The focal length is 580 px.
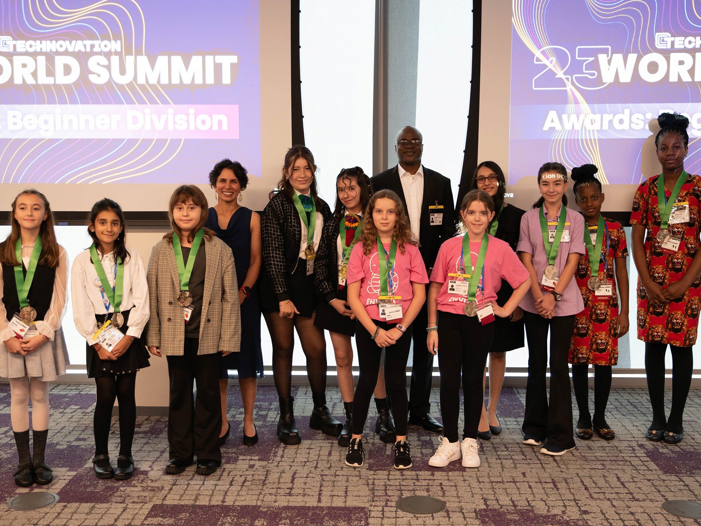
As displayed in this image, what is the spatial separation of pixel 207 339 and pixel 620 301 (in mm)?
2537

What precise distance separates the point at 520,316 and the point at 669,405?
1.53 meters

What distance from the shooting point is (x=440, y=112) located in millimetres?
4090

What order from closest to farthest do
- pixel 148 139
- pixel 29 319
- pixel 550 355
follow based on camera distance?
pixel 29 319 < pixel 550 355 < pixel 148 139

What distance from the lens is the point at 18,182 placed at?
384 centimetres

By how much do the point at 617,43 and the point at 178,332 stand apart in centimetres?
324

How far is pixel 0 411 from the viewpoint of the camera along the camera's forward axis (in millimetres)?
3825

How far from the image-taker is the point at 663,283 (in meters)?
3.34

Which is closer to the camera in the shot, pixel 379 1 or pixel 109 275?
pixel 109 275

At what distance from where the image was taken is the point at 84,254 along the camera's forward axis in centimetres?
280

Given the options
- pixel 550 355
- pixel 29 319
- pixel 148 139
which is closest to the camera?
pixel 29 319

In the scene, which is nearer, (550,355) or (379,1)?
(550,355)

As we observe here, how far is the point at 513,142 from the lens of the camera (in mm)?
3837

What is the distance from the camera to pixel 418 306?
9.59 ft

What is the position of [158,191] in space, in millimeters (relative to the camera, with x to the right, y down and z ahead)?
(-1256, -466, 3824)

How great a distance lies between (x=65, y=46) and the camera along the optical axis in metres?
3.78

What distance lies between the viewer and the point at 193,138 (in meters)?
3.84

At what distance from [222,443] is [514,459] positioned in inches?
62.0

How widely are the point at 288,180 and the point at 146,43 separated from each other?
145cm

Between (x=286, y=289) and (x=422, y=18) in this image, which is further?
(x=422, y=18)

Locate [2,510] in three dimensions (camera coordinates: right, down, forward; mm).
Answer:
(-1488, 1057, 2505)

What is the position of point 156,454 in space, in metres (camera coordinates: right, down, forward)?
(-1.03, 1.02, 3.12)

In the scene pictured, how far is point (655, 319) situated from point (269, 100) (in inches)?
107
